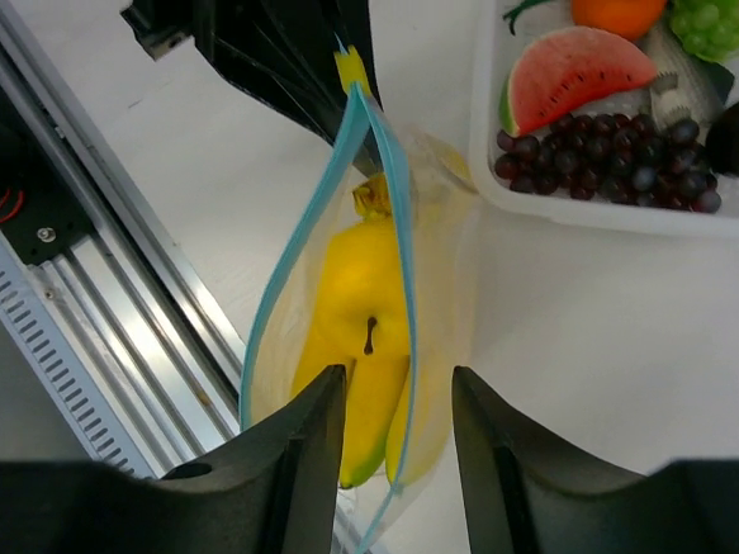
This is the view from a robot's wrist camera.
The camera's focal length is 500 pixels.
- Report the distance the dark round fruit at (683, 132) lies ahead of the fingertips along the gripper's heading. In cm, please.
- 27 centimeters
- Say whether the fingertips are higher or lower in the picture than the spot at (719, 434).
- higher
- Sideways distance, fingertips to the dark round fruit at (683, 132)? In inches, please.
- right by 9 inches
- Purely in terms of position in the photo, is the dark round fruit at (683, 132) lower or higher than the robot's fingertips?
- higher
